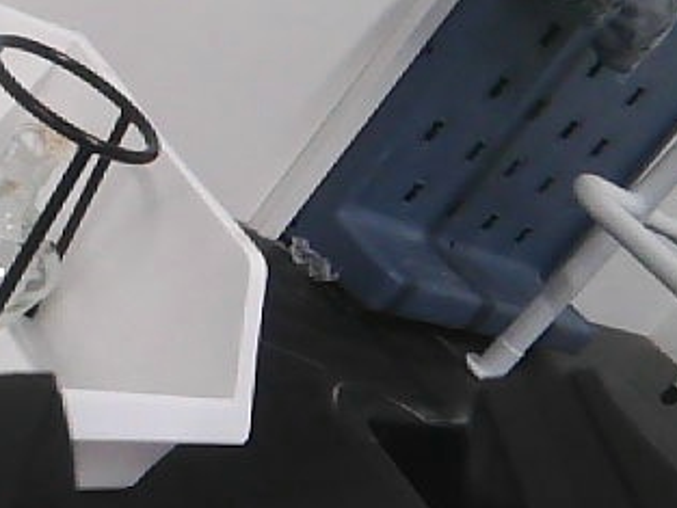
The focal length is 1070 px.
What's the distance to the point at (230, 403) from the camera position? Answer in cm.
=> Roughly 43.7 centimetres from the viewpoint.
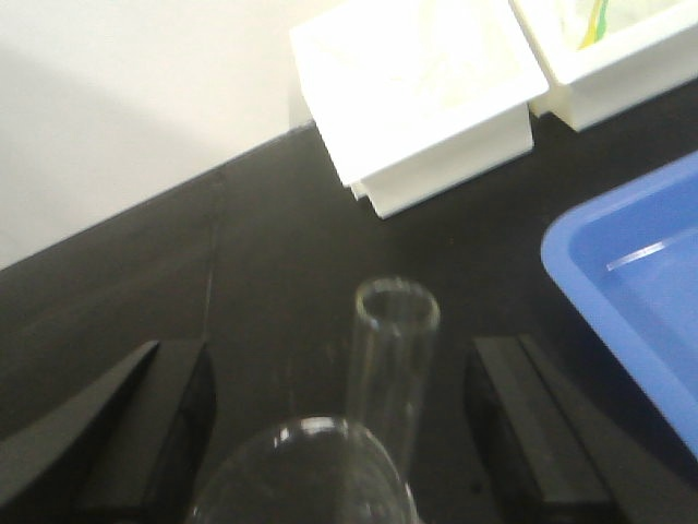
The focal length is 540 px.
What's the distance to the point at (506, 78) from the camera position? Answer in cm.
=> Roughly 37.7 centimetres from the viewpoint.
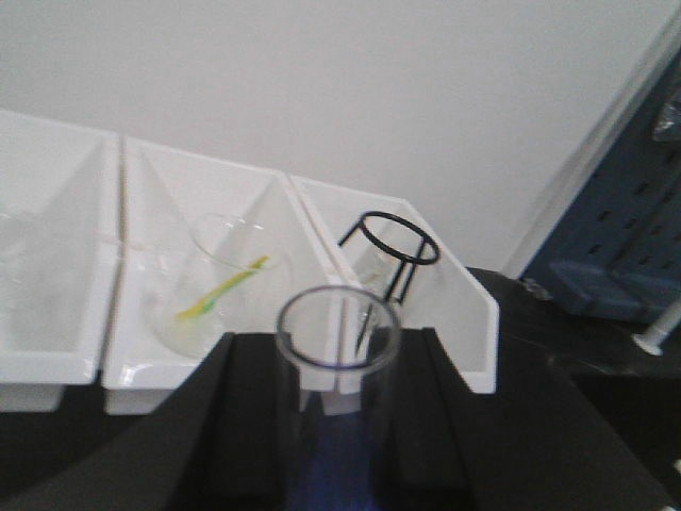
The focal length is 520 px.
What's the distance to the point at (358, 483) from the camera position? Answer in cm.
=> Roughly 8.8 centimetres from the viewpoint.
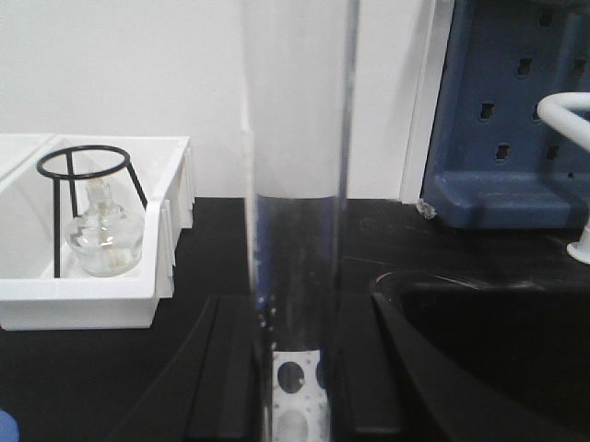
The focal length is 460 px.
What's the distance to the point at (551, 287) from the camera position? Answer in cm.
=> Roughly 48.8 centimetres from the viewpoint.
